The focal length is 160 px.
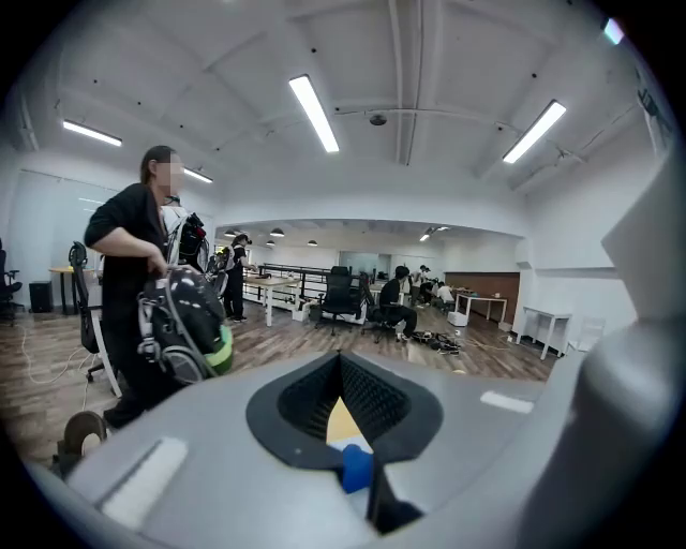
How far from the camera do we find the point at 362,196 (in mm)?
3128

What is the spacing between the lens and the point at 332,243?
5.24m

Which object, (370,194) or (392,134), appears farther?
(370,194)

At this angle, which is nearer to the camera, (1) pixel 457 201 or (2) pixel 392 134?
(2) pixel 392 134

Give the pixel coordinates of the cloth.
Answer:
(356,468)

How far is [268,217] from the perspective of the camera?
12.192 ft

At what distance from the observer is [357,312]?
3.24m

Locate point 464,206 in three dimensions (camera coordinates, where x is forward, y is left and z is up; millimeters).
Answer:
(2637, -2516, 1302)

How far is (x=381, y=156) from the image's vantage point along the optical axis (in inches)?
113.60

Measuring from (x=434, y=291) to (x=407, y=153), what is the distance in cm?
446.8

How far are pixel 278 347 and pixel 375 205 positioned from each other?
3.03 meters

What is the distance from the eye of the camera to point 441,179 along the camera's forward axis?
272.7 centimetres

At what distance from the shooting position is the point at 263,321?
9.297ft

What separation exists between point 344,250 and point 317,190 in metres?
2.26

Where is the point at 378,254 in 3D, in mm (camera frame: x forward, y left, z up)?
(4907, -1232, 516)

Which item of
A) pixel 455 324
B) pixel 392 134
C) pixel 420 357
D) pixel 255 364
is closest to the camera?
pixel 255 364

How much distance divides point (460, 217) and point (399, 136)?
6.232ft

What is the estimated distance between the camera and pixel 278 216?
11.949ft
